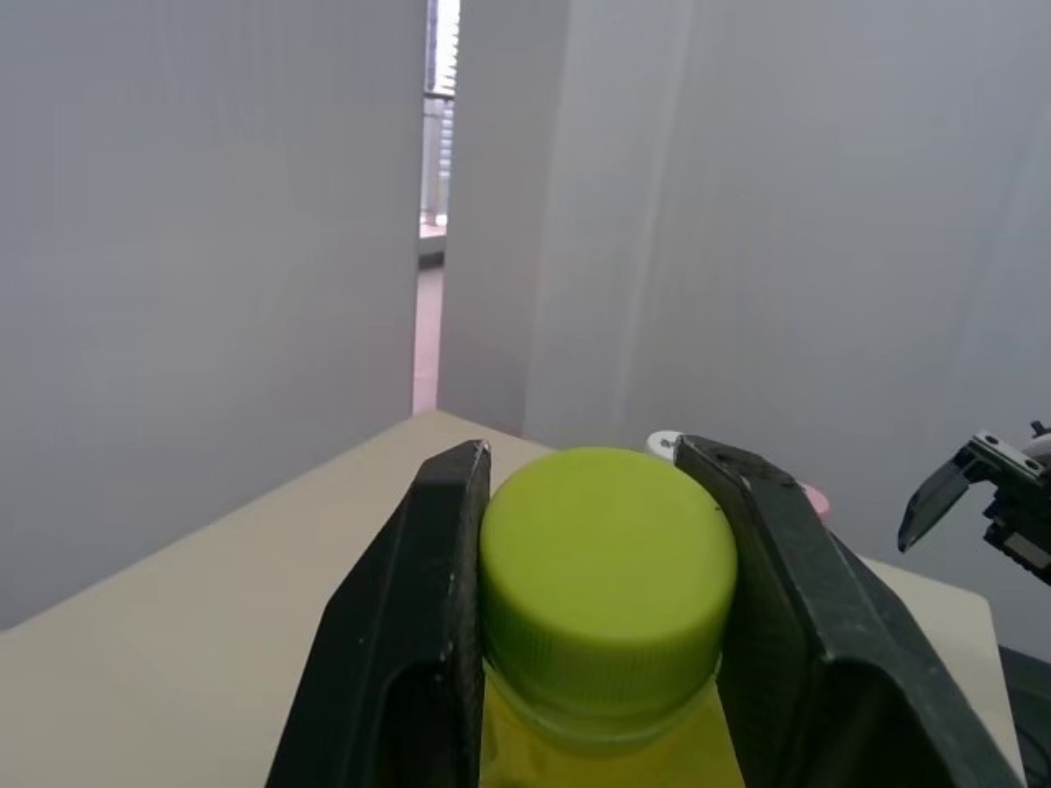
Question: Grasp planning: width of the yellow cap located at (x=611, y=557) (inches)? Use a full sentence.
Answer: Side to side, the width of the yellow cap located at (x=611, y=557) is about 1.1 in.

Question: Tell me how far into the scene the yellow cap located at (x=611, y=557) sits, measured from the camera. Answer in inches. Use a full sentence.
Answer: The z-distance from the camera to the yellow cap located at (x=611, y=557) is 2.8 in.

